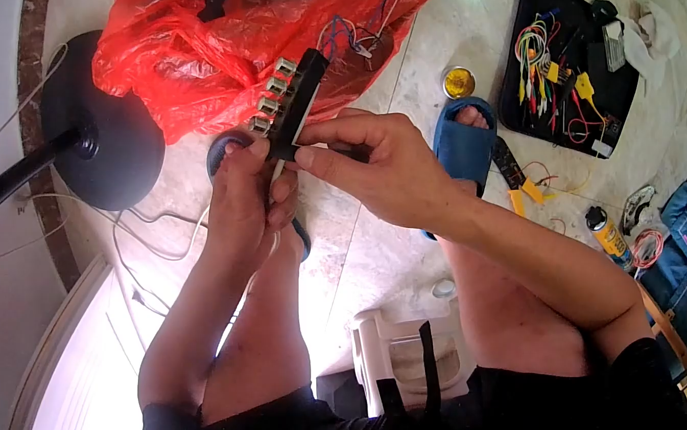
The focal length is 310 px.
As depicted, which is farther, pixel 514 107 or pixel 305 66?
pixel 514 107

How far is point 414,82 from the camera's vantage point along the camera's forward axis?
0.455 meters

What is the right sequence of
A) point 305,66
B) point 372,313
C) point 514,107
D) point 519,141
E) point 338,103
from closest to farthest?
point 305,66
point 338,103
point 514,107
point 519,141
point 372,313

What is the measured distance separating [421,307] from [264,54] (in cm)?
66.7

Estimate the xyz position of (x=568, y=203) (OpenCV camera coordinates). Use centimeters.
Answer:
(52.2, -1.8, 59.0)

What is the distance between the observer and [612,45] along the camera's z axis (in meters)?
0.355

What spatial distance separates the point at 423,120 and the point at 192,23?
380 mm

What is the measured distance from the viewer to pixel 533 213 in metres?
0.595

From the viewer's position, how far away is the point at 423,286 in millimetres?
701

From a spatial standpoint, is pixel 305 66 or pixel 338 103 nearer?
pixel 305 66

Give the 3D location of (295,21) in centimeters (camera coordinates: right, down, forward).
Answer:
(-5.6, -20.6, 28.8)

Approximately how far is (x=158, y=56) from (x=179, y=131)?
0.104 metres

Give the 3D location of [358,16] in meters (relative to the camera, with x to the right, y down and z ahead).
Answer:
(0.012, -0.215, 0.291)

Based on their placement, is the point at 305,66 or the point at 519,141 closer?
the point at 305,66

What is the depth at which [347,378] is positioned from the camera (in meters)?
0.932

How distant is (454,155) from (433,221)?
0.955 ft

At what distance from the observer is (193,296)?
261 millimetres

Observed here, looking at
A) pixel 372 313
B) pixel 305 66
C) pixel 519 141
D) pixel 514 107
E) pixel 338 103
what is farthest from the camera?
pixel 372 313

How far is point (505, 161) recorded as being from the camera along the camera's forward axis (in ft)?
1.717

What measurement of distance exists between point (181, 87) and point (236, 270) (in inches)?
9.99

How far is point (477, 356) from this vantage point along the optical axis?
303 millimetres

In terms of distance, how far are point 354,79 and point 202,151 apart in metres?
0.312

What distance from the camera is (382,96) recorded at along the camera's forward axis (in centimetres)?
47.0
